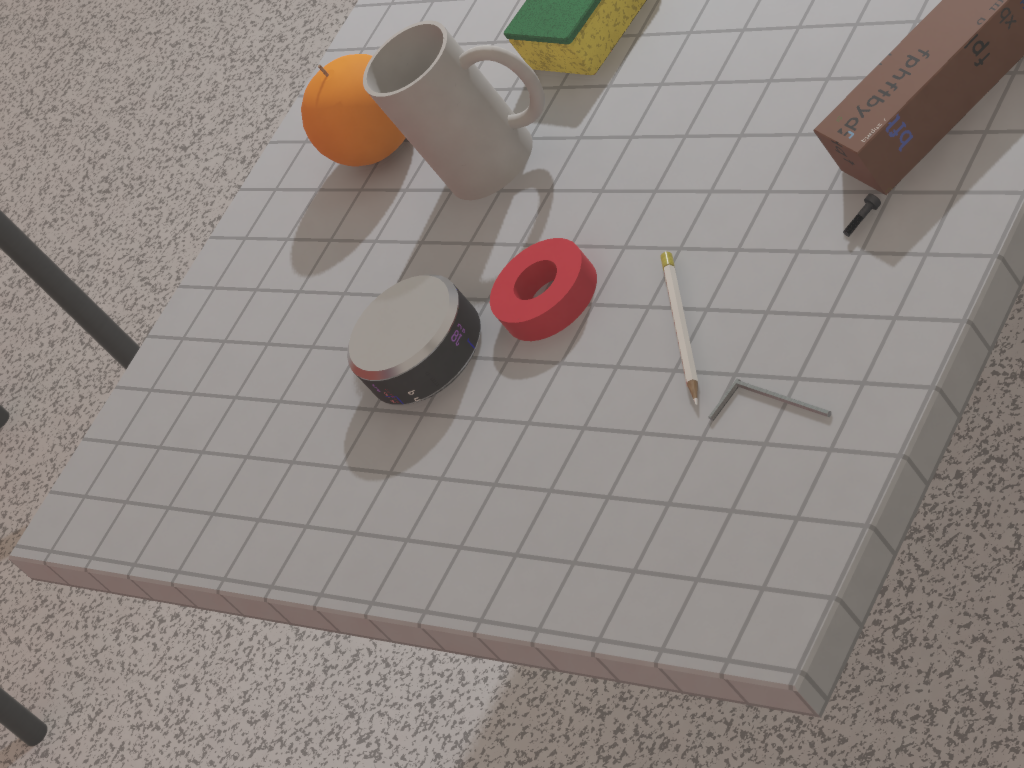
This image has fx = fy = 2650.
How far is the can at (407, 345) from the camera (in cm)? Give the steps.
Physical span ≈ 8.3 cm
Opposite edges: (366, 384), (462, 294)
Span in pixels = √((462 - 366)² + (384 - 294)²) = 132 px
Distance from the camera = focal length · physical span / span in pixels = 2650 · 8.3 / 132 = 166.6 cm
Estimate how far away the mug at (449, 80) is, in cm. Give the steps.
Physical span ≈ 12.1 cm
Opposite edges: (404, 28), (522, 166)
Span in pixels = √((522 - 404)² + (166 - 28)²) = 182 px
Distance from the camera = focal length · physical span / span in pixels = 2650 · 12.1 / 182 = 176.2 cm
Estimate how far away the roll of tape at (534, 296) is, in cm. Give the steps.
Physical span ≈ 6.7 cm
Opposite edges: (503, 325), (583, 254)
Span in pixels = √((583 - 503)² + (325 - 254)²) = 107 px
Distance from the camera = focal length · physical span / span in pixels = 2650 · 6.7 / 107 = 165.9 cm
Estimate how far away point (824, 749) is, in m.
2.134
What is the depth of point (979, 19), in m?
1.547
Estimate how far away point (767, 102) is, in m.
1.675
